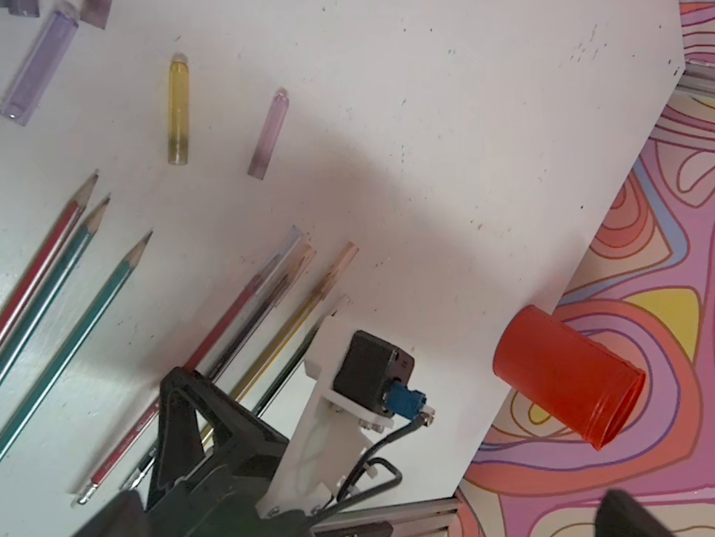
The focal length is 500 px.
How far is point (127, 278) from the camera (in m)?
0.269
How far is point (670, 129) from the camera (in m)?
0.795
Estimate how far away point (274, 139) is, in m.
0.299
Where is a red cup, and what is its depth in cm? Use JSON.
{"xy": [552, 362], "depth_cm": 60.6}
